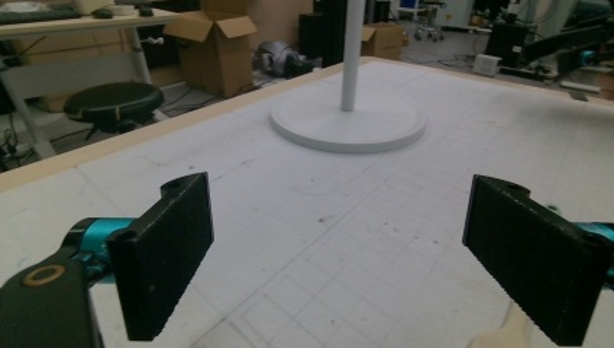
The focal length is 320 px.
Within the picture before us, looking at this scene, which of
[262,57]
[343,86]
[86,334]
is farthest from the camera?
[262,57]

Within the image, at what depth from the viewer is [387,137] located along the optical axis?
36.2 cm

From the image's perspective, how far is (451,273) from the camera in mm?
213

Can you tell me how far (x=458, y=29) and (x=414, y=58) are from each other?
1.969 meters

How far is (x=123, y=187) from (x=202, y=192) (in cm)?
24.6

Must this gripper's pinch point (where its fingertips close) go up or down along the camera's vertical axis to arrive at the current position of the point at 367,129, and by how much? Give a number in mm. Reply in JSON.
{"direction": "up", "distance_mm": 61}

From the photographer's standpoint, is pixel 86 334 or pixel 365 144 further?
pixel 365 144

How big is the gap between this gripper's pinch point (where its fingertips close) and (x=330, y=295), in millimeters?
110

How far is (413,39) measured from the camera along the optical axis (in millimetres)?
4088

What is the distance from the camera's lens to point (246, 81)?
2.356 metres

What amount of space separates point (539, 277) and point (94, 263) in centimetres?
10.1

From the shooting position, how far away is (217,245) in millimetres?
234

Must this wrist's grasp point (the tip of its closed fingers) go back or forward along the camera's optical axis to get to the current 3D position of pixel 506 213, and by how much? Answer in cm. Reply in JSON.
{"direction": "back", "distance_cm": 3.0}

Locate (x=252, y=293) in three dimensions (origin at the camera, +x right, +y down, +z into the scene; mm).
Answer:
(-35, 76, 200)

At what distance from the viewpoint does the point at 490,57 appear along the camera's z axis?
2.703m

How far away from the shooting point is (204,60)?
219.9cm

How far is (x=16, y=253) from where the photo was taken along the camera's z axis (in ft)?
0.745

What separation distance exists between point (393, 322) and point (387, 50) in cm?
302.9

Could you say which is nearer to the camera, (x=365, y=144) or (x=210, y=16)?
(x=365, y=144)

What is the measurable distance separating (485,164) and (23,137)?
2.119 meters

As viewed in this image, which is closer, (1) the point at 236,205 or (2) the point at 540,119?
(1) the point at 236,205

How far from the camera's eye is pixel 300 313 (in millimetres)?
188

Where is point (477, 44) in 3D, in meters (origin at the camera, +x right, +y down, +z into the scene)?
(2.101, -1.605, 3.859)

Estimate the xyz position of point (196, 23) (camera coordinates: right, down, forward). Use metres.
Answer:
(-0.718, -0.971, 2.022)

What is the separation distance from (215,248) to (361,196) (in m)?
0.133

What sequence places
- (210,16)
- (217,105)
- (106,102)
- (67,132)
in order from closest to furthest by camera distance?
(217,105)
(106,102)
(67,132)
(210,16)

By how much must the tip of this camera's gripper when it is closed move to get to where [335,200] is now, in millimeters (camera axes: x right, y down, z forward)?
(15, 16, 166)
